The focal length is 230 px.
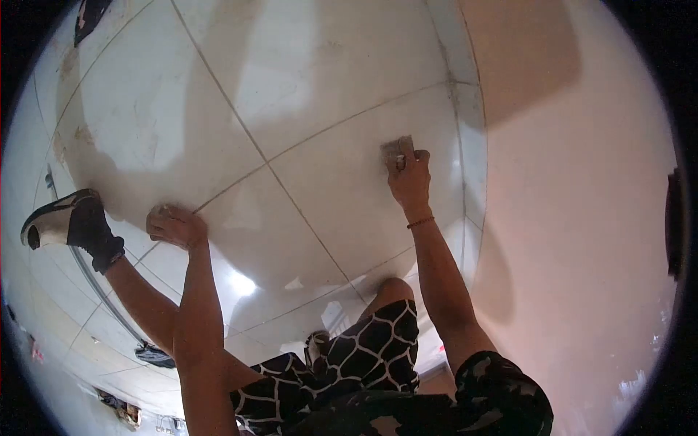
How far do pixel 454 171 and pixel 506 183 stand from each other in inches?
6.34

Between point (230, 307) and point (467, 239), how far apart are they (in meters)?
0.795

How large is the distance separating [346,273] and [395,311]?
169mm

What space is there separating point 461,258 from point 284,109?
2.586 feet

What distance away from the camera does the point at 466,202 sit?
57.5 cm

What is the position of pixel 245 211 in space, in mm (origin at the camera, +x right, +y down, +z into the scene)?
(-270, -36, 593)

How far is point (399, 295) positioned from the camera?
1.959 feet

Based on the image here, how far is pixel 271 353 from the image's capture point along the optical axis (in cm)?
71.9

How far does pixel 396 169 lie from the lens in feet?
1.298

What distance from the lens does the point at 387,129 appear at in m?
0.390

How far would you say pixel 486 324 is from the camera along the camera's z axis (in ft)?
2.461

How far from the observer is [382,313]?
55.6cm

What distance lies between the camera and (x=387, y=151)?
406 millimetres

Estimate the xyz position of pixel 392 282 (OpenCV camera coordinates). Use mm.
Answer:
(158, 177, 659)

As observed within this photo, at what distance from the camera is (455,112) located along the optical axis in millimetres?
401

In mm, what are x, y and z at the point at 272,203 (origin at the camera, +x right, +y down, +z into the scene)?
(-183, -56, 580)
